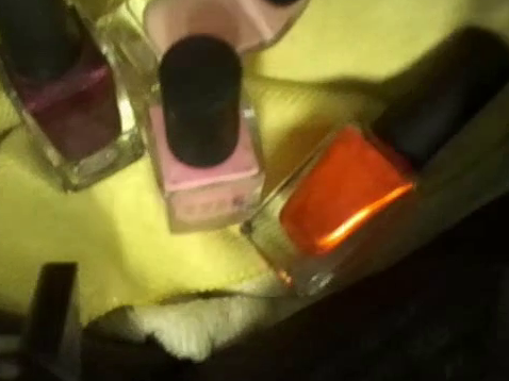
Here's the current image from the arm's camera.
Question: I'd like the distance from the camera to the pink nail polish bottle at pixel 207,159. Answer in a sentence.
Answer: The range from the camera to the pink nail polish bottle at pixel 207,159 is 0.198 m.

